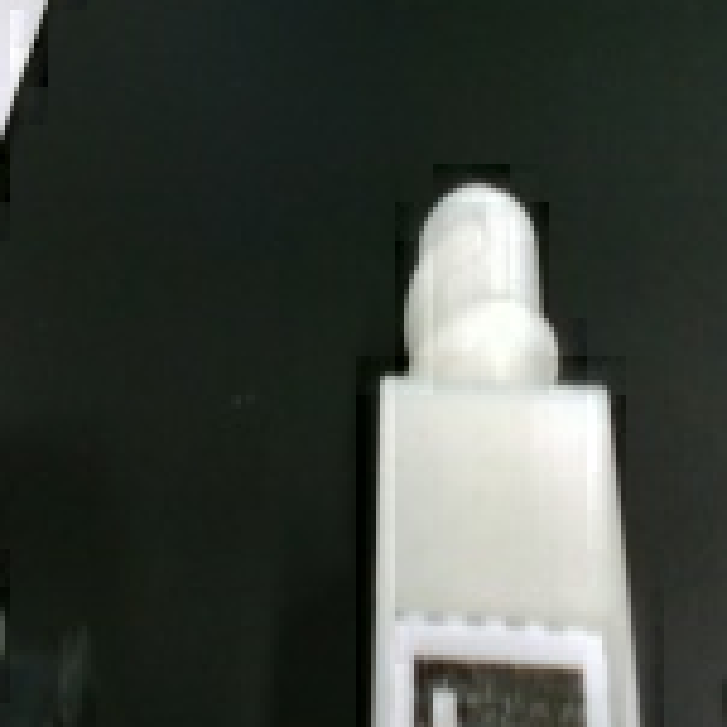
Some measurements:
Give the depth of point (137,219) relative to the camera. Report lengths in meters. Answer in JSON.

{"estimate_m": 0.158}

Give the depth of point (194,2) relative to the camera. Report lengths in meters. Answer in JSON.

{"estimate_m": 0.181}

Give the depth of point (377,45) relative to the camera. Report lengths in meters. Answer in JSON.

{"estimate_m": 0.174}

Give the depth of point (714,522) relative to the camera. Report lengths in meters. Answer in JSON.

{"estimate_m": 0.131}

